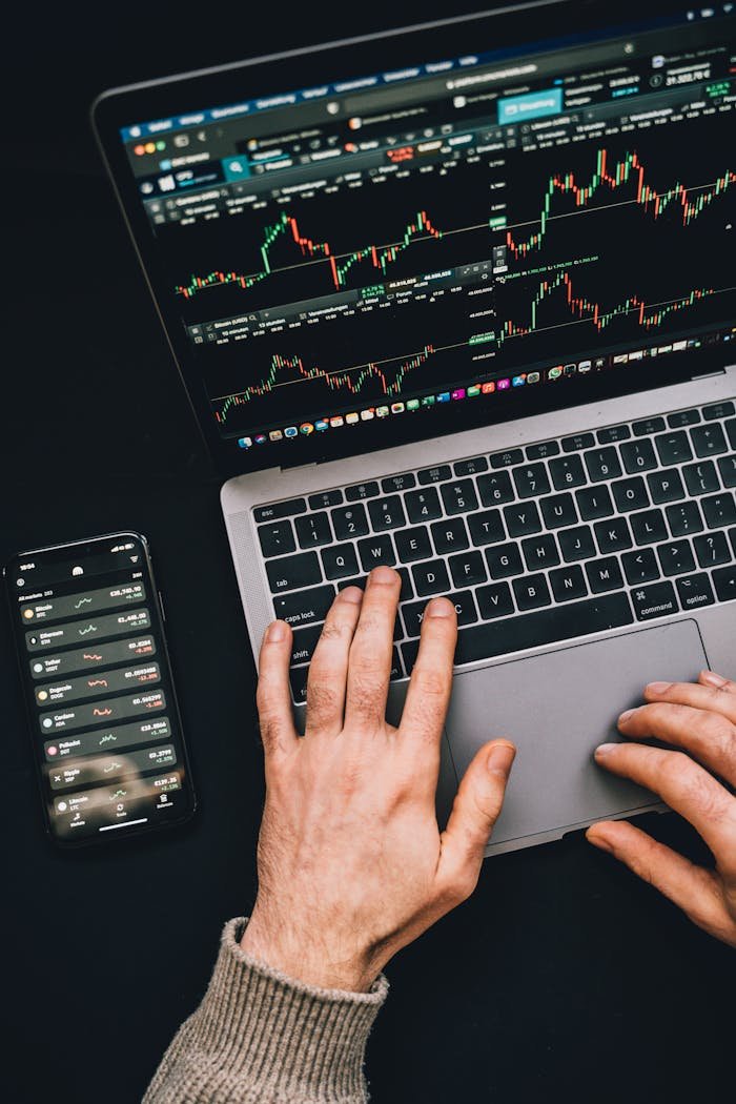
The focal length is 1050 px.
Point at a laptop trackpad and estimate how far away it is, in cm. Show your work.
Pixel: (566, 722)
Edge pixels: (458, 777), (692, 620)
Apparent size = √((692 - 458)² + (777 - 620)²) = 282 px
Actual size ≈ 13.3 cm
Depth = focal length · actual size / apparent size = 1050 · 13.3 / 282 = 49.5 cm
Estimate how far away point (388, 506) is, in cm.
51.4
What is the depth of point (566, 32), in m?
0.394
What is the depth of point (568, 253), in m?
0.458
